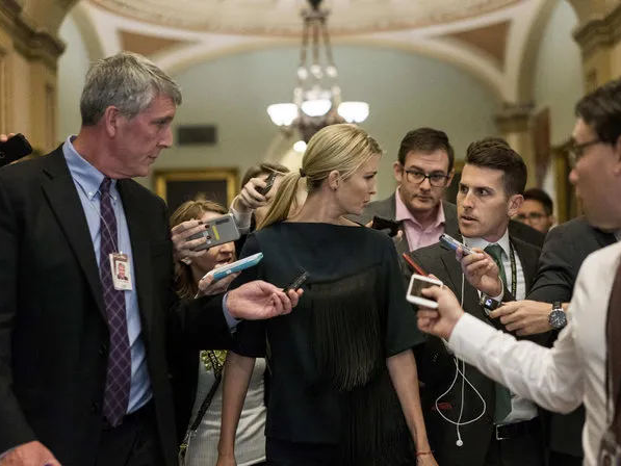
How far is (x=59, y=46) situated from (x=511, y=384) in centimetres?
783

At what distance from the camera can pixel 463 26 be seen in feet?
44.0

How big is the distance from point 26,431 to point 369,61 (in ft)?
42.6

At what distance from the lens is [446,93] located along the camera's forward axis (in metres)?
14.5

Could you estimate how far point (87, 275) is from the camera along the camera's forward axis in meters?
2.25

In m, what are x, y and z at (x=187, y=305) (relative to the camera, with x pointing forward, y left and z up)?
(2.63, 0.38, -0.22)

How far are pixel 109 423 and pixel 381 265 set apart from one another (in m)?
0.98

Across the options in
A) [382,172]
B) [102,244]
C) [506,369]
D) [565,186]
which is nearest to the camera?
[506,369]

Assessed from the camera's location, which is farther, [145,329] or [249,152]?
[249,152]

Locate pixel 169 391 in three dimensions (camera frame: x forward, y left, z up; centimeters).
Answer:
(245, 41, -46)

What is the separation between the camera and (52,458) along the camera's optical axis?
2071mm

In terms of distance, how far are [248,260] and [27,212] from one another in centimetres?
64

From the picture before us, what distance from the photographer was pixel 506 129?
46.0 feet

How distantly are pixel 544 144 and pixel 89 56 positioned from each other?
6.95 metres

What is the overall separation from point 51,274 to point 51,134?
287 inches

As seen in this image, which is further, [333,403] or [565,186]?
[565,186]

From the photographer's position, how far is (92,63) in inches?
99.8

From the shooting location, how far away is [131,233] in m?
2.48

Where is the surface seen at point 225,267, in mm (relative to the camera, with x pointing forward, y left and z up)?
(2558, 255, -104)

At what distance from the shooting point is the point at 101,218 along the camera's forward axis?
7.89 ft

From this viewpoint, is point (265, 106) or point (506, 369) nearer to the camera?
point (506, 369)

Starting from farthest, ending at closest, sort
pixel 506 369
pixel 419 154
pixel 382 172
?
pixel 382 172 > pixel 419 154 > pixel 506 369

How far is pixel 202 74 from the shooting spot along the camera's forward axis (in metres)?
14.4
